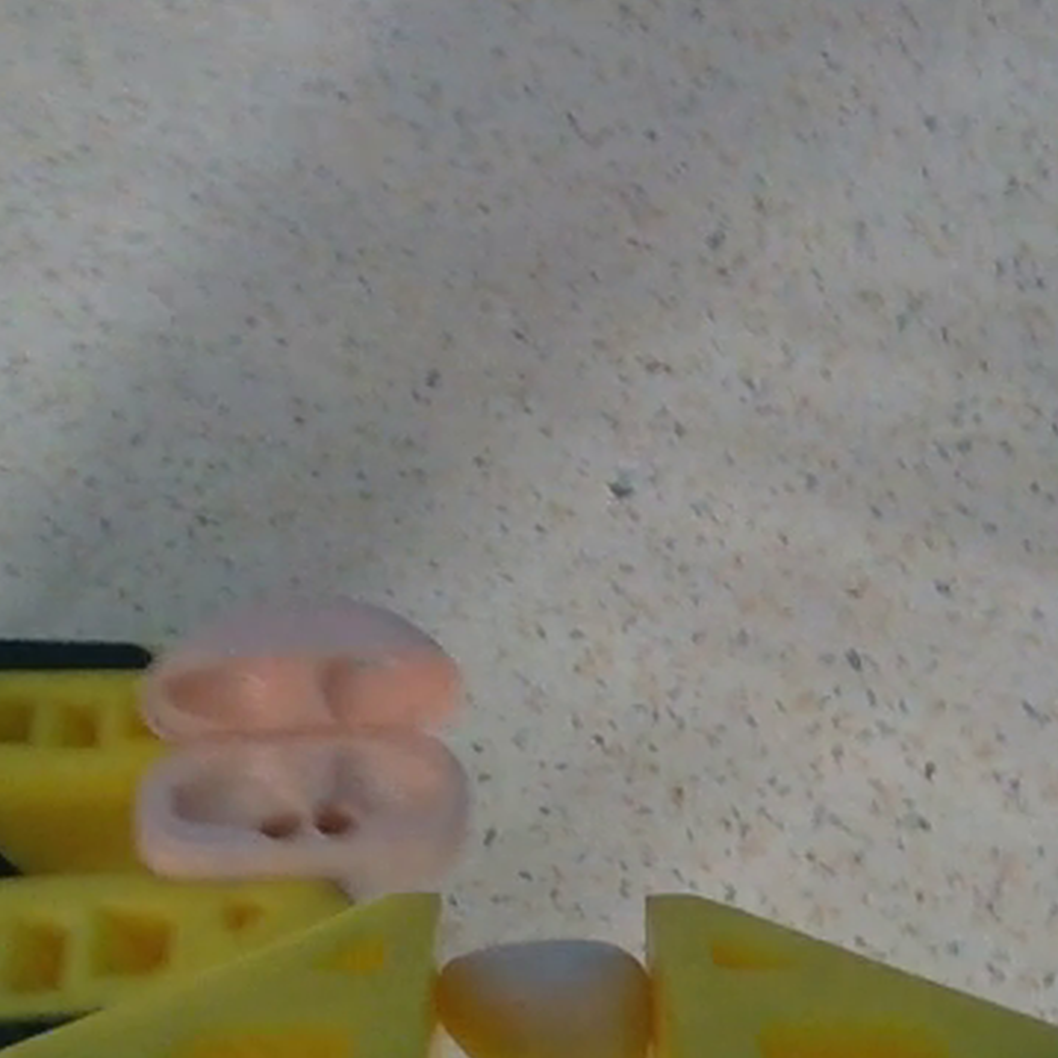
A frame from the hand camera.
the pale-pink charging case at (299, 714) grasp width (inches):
1.6
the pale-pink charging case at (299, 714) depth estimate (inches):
7.0
